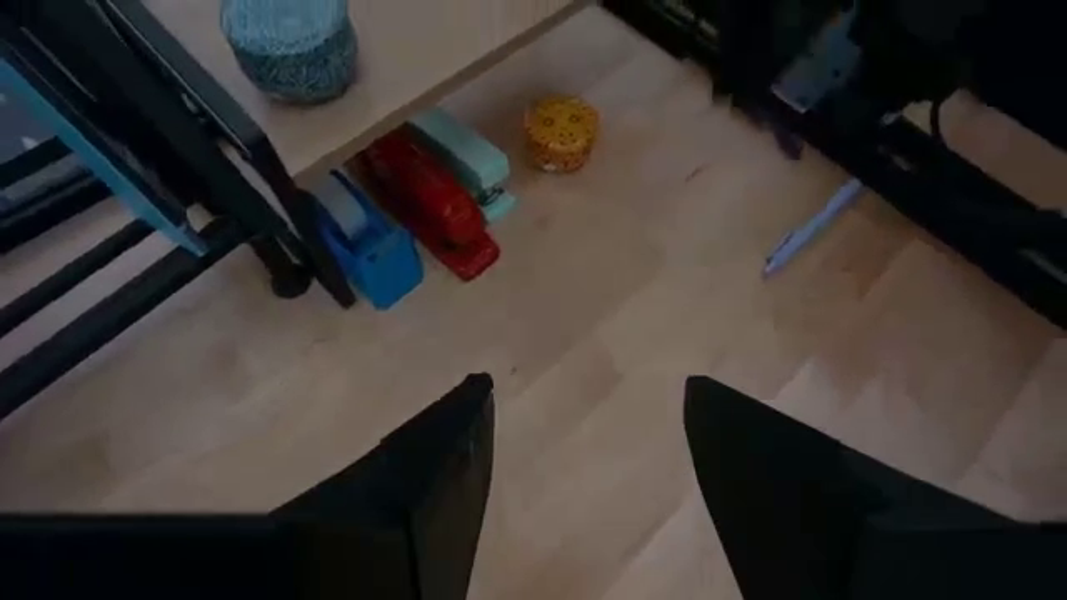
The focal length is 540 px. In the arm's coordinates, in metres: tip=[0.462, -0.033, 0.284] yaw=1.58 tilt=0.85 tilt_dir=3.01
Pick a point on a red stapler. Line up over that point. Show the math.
Red stapler: at (427, 200)
Going straight down, the gripper lands at: (493, 531)
Gap right in the image ≈ -0.059 m
Gap up in the image ≈ 0.216 m
Image right, in the arm's axes = (cos(yaw), sin(yaw)) = (cos(1.58), sin(1.58)) = (-0.009, 1.000)
Image up, in the arm's axes = (-sin(yaw), cos(yaw)) = (-1.000, -0.009)
Move = gap right × image right + gap up × image up = -0.059 × (-0.009, 1.000) + 0.216 × (-1.000, -0.009) = (-0.215, -0.061) m
Target = tip + move = (0.462, -0.033) + (-0.215, -0.061) = (0.247, -0.094) m
Distance to move = √((-0.215)² + (-0.061)²) = 0.223 m
Lined up before the move (within 0.02 m)? 0.223 ≥ 0.02, so no
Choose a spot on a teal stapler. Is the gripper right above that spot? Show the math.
Teal stapler: at (475, 160)
Going straight down, the gripper lands at: (493, 531)
Gap right in the image ≈ -0.027 m
Gap up in the image ≈ 0.257 m
Image right, in the arm's axes = (cos(yaw), sin(yaw)) = (cos(1.58), sin(1.58)) = (-0.009, 1.000)
Image up, in the arm's axes = (-sin(yaw), cos(yaw)) = (-1.000, -0.009)
Move = gap right × image right + gap up × image up = -0.027 × (-0.009, 1.000) + 0.257 × (-1.000, -0.009) = (-0.257, -0.029) m
Target = tip + move = (0.462, -0.033) + (-0.257, -0.029) = (0.205, -0.062) m
Distance to move = √((-0.257)² + (-0.029)²) = 0.259 m
Lined up (within 0.02 m)? 0.259 ≥ 0.02, so no
